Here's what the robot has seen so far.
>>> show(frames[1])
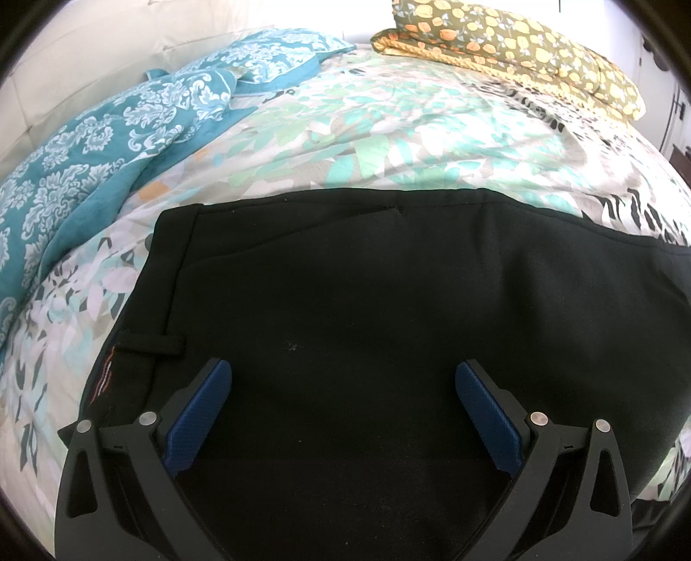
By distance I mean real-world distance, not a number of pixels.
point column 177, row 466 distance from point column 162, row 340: 7.2 cm.
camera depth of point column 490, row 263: 13.1 cm.
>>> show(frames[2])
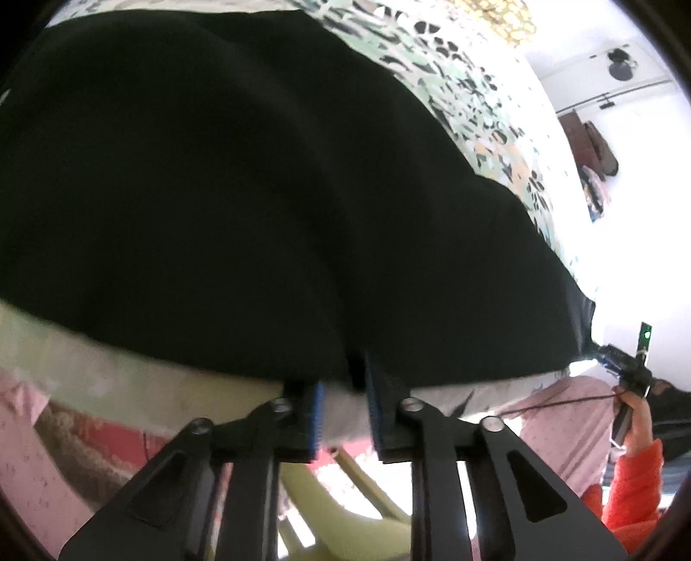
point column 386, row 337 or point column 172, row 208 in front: Point column 172, row 208.
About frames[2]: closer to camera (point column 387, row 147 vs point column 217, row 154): Point column 217, row 154.
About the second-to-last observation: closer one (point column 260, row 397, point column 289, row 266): Point column 260, row 397.
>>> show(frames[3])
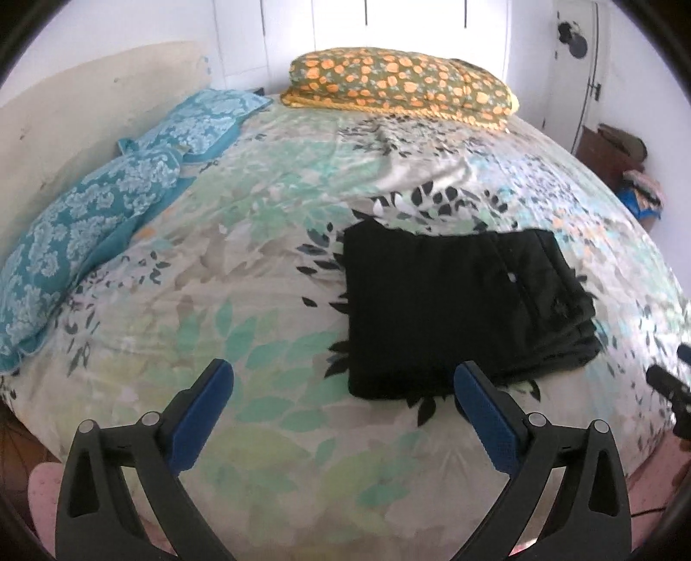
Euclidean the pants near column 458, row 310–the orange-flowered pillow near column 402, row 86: 92.9 cm.
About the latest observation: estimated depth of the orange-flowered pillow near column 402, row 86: 77.0 cm.
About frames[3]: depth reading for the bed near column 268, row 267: 37.3 cm.
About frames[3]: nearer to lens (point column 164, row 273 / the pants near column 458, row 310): The pants near column 458, row 310.
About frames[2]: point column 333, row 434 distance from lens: 14.3 cm.
